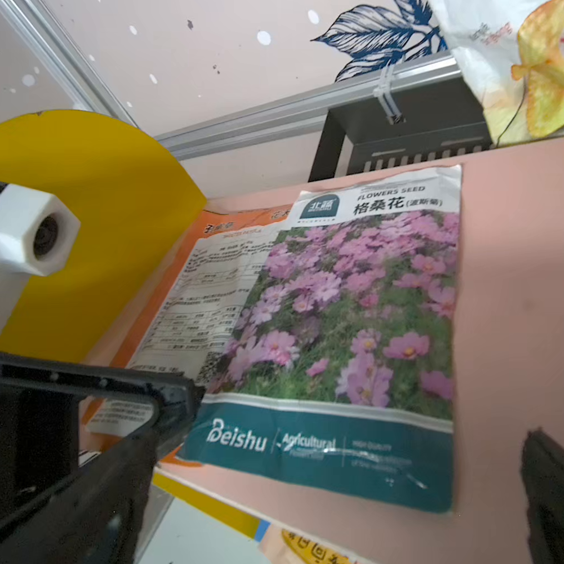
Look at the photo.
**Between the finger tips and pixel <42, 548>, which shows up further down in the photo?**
Pixel <42, 548>.

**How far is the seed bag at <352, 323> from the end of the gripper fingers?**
0.076 m.

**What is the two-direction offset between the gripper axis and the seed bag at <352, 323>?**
Right by 0.008 m, then down by 0.021 m.

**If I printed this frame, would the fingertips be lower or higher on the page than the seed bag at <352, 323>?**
Lower.

